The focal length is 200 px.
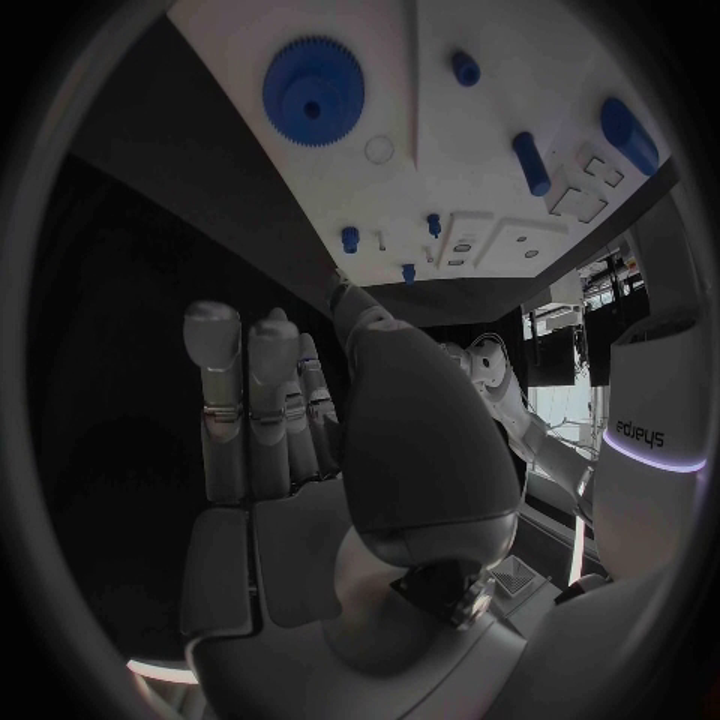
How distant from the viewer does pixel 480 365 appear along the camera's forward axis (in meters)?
0.39

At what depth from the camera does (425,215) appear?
19.6cm

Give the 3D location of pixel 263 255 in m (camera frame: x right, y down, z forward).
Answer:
(-0.135, -0.121, 0.261)

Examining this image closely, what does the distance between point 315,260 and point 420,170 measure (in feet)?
0.63

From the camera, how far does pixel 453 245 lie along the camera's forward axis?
23.3 centimetres

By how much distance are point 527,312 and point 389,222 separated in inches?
64.17

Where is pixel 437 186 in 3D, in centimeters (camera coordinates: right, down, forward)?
(7.8, -13.3, 15.7)

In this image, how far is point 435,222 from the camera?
195 millimetres

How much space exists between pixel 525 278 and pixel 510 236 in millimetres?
188

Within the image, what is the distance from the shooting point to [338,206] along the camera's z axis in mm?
184

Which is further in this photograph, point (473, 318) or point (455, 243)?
point (473, 318)

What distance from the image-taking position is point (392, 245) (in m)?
0.26

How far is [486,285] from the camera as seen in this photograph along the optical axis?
37.5cm

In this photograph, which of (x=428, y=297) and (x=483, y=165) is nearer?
(x=483, y=165)

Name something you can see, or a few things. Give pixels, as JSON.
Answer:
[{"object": "gear", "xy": [312, 90]}]

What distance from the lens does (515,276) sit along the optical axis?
0.31m

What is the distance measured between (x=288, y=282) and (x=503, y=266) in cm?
38.5

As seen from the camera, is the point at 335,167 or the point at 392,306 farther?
the point at 392,306
